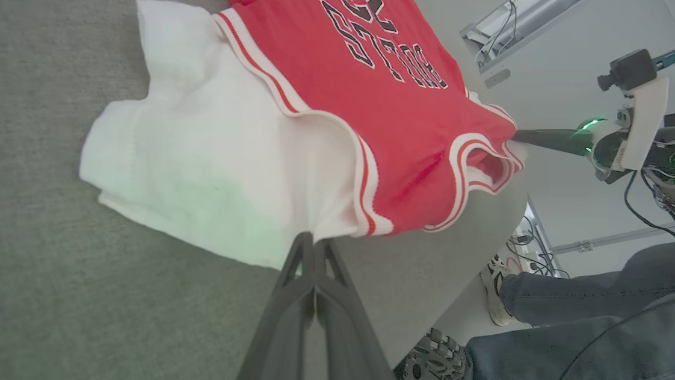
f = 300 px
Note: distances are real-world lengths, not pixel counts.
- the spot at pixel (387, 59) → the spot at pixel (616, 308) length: 34.5 inches
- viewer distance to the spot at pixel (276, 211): 5.6 inches
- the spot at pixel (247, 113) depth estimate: 6.3 inches
